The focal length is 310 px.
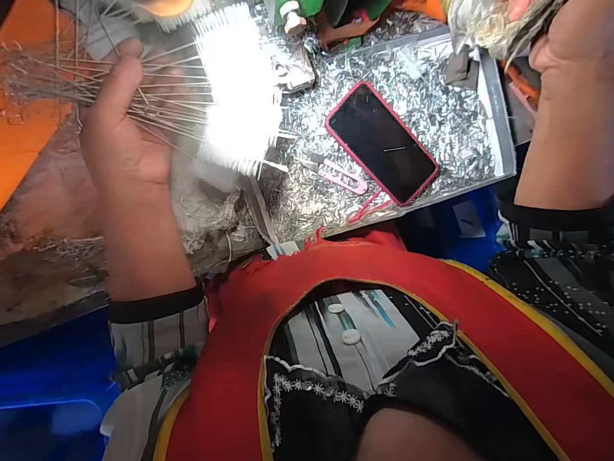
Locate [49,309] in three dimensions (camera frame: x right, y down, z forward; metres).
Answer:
(-0.321, 0.098, 0.386)

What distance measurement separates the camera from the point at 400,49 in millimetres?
403

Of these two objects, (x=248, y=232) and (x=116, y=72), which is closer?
(x=116, y=72)

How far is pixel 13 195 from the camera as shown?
37.1 cm

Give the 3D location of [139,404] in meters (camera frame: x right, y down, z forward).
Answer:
(-0.134, 0.139, 0.247)

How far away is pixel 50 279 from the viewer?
1.256ft

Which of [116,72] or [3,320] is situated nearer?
[116,72]

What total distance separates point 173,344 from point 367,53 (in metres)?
0.399

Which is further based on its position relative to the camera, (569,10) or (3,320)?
(3,320)

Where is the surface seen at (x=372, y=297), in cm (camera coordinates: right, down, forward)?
(5.3, 5.4, 25.2)

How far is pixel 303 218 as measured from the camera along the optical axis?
423 millimetres

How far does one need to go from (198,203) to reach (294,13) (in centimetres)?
25.9

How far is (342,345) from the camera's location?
21.0 cm

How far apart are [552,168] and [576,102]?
0.209 ft

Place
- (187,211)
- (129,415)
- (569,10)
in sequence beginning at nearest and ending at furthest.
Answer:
1. (569,10)
2. (129,415)
3. (187,211)

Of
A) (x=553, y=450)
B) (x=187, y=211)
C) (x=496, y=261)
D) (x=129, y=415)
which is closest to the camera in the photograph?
(x=553, y=450)

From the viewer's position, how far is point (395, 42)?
396 millimetres

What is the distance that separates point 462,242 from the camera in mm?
857

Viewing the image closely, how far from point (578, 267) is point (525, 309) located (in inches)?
3.59

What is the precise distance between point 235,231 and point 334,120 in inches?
7.59

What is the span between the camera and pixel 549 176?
28.2 cm

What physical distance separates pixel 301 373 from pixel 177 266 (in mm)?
178

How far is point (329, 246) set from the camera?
36.0 centimetres
